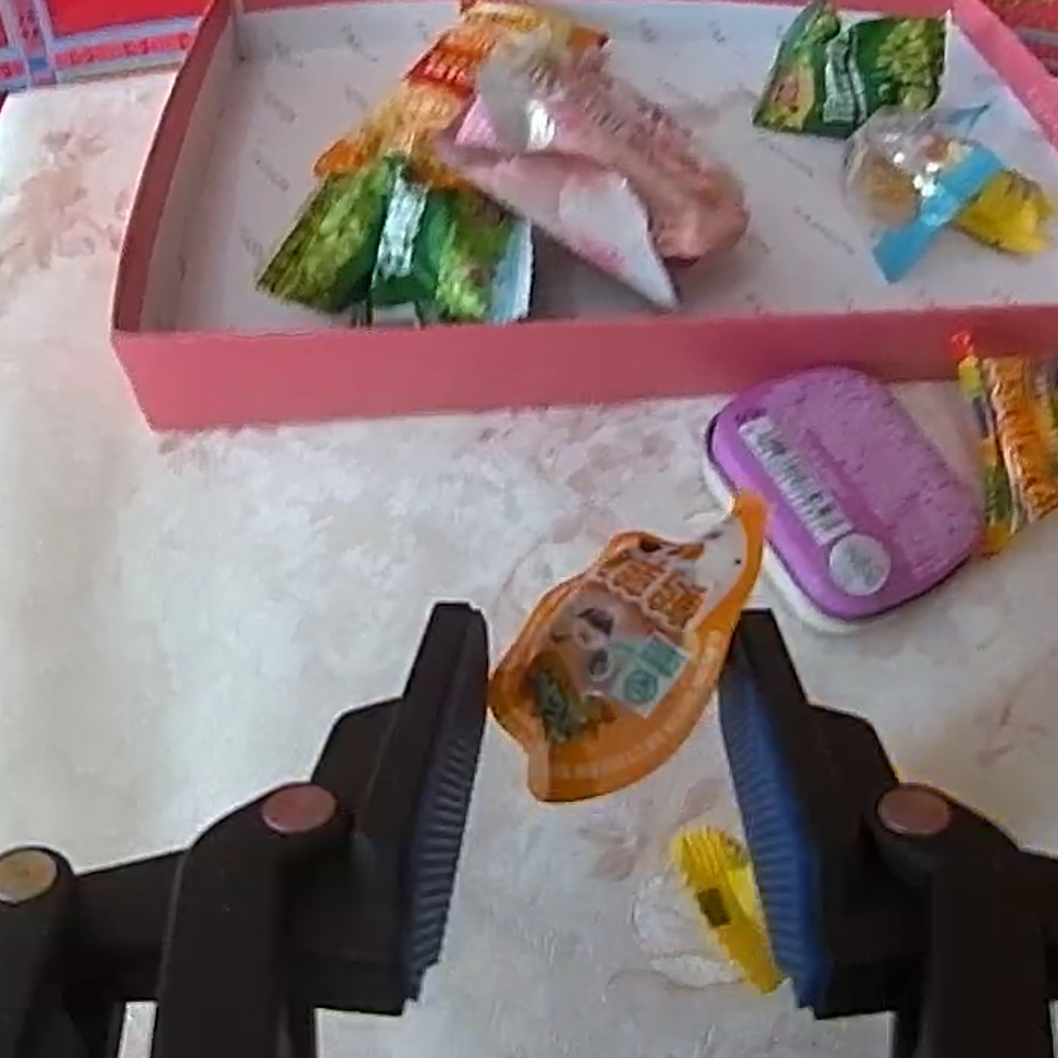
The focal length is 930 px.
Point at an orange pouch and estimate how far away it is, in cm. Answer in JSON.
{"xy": [619, 669], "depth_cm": 11.0}
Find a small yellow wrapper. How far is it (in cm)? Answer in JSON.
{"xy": [725, 887], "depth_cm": 12.9}
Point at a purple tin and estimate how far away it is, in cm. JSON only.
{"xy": [837, 488], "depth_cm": 18.7}
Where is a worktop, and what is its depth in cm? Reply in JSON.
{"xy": [266, 569], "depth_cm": 18.3}
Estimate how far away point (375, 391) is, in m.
0.200
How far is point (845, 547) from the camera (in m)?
0.178
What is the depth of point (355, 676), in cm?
17.0
